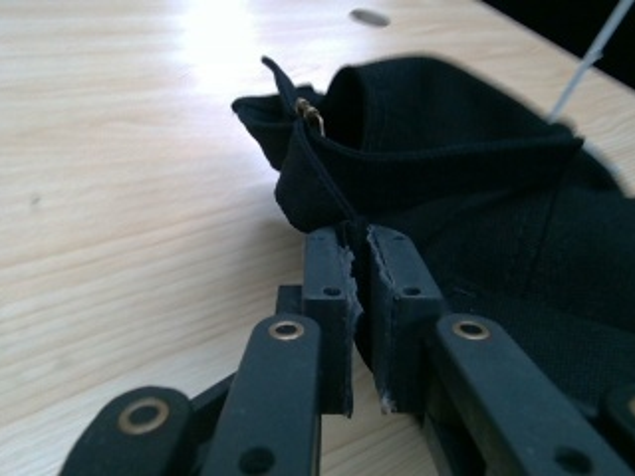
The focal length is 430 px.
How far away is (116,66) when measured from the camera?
1.091ft

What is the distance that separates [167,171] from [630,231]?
23.2cm

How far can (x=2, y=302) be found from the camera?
0.185 metres

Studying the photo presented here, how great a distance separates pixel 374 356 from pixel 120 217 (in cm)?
18.7

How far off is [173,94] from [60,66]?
8.7 centimetres

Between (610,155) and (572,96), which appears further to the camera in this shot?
(572,96)

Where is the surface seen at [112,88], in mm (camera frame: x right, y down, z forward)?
(-151, -110, 312)

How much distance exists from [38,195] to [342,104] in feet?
0.565

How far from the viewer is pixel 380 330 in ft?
0.288

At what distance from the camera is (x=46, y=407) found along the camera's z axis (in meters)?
0.161

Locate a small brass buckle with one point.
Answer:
(312, 112)

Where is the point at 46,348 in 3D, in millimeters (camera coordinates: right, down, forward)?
(-112, 46, 176)

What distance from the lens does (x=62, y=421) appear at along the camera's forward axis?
0.159 meters

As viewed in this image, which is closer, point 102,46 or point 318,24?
point 102,46

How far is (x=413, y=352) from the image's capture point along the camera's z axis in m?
0.081

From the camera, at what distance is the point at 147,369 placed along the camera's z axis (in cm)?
17.8

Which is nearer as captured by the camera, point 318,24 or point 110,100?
point 110,100

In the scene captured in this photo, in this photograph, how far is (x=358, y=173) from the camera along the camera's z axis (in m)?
0.137
